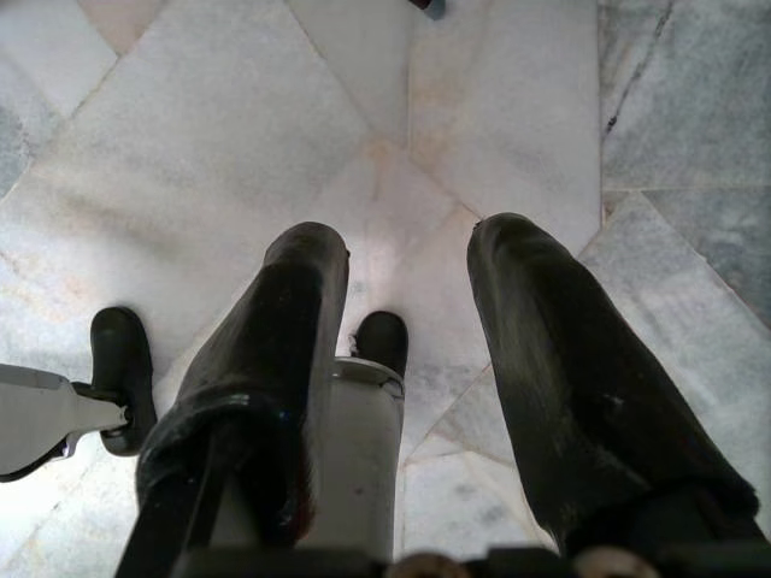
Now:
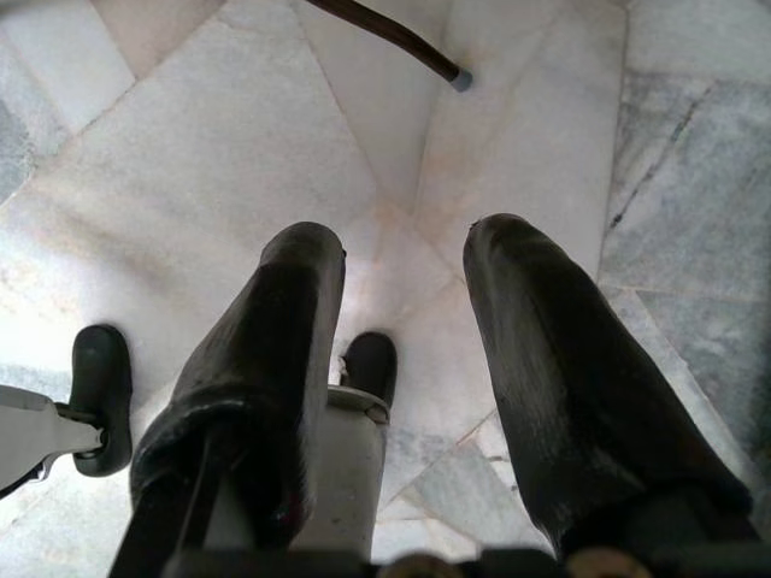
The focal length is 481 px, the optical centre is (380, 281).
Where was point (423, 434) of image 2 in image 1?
[448, 365]
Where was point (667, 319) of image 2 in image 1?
[679, 216]
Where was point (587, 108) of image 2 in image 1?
[564, 18]
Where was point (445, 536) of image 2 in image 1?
[484, 467]
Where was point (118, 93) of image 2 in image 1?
[102, 72]
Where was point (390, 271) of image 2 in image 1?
[392, 206]
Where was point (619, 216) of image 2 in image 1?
[613, 119]
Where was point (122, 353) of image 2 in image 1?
[137, 330]
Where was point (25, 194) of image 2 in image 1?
[26, 183]
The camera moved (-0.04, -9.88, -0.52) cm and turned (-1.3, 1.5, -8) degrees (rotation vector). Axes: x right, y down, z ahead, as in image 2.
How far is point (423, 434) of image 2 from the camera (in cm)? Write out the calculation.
In image 1: (448, 365)
Lens distortion: small
Corrected for the turn = (448, 365) rotated by (1.3, -1.5, 8) degrees = (424, 361)
Parallax in y = 361 - 434 = -73 px
Pixels from centre = 361 - 281 = 80 px
Depth = (focal length · move down - pixels from centre · move ahead) / parallax = (481 · (-9.88) - 80 · (-0.52)) / (-73) = (-4752.28 - (-41.6)) / (-73) = -4710.68 / (-73) = 64.5 cm
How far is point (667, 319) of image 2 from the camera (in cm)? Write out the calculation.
In image 1: (679, 216)
Lens distortion: small
Corrected for the turn = (679, 216) rotated by (1.3, -1.5, 8) degrees = (669, 247)
Parallax in y = 247 - 319 = -72 px
Pixels from centre = 247 - 281 = -34 px
Depth = (focal length · move down - pixels from centre · move ahead) / parallax = (481 · (-9.88) - (-34) · (-0.52)) / (-72) = (-4752.28 - 17.68) / (-72) = -4769.96 / (-72) = 66.2 cm
